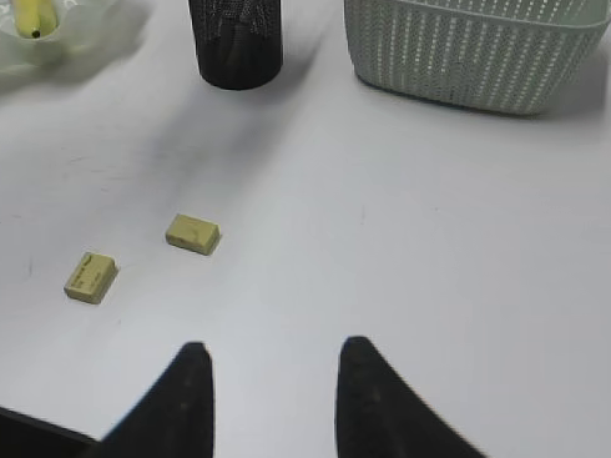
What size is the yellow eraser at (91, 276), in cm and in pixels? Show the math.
True size ~ 3.3 cm
Opposite edges: (79, 299), (104, 256)
Apparent size = sqrt((104 - 79)**2 + (299 - 256)**2) = 50 px
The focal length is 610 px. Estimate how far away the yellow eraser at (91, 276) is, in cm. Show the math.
Distance from the camera = focal length * true size / apparent size = 610 * 3.3 / 50 = 40.3 cm
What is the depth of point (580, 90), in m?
0.523
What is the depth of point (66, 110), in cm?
52.2
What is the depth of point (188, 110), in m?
0.519
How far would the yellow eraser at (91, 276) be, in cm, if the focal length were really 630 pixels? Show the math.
Distance from the camera = focal length * true size / apparent size = 630 * 3.3 / 50 = 41.6 cm
